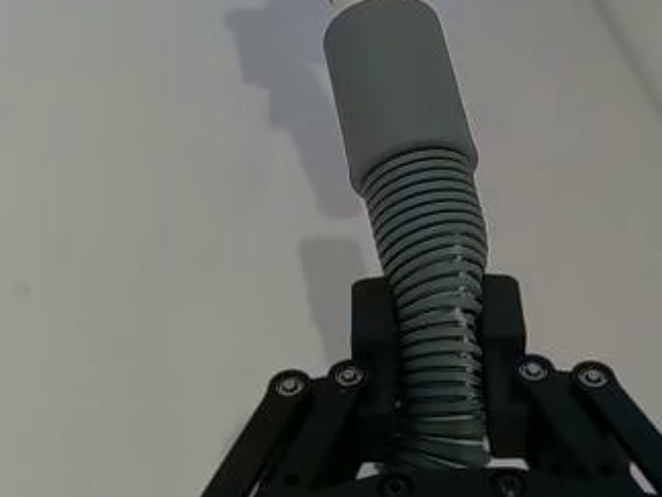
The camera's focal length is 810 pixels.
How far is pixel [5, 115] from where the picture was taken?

~36.9 cm

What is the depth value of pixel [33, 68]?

~39.2 cm

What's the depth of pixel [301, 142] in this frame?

~41.8 cm

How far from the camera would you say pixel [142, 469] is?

~28.9 cm

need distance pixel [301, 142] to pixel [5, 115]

~13.9 cm

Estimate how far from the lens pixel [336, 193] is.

~40.2 cm

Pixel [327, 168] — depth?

~41.2 cm

